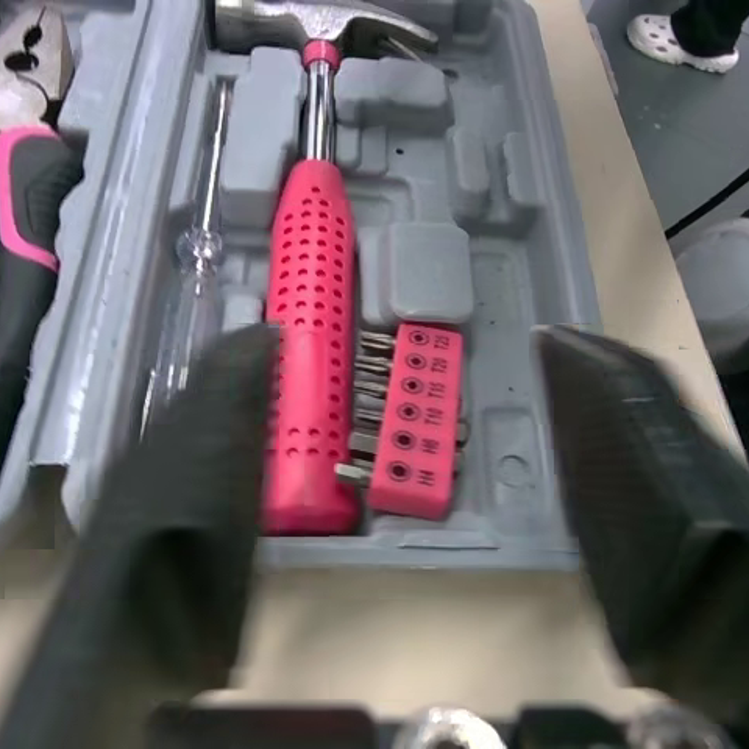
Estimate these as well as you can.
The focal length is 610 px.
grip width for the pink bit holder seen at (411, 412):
0.02 m
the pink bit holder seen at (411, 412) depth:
0.14 m
